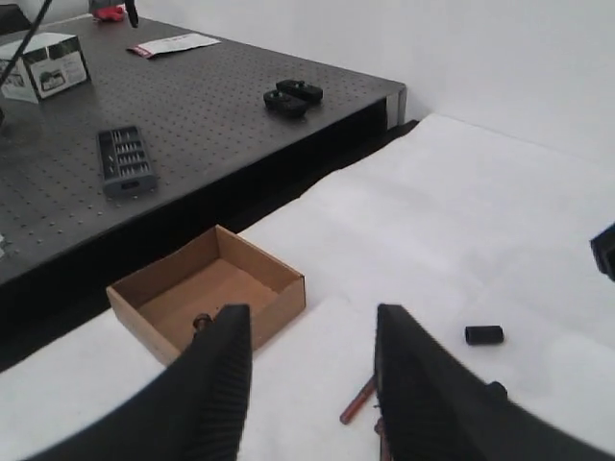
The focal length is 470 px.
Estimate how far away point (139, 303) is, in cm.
53.8
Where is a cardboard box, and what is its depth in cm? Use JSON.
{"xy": [218, 269], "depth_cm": 58.6}
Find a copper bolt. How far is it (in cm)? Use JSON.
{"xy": [347, 418], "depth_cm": 41.5}
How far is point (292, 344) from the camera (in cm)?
49.0
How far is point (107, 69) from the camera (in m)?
1.073
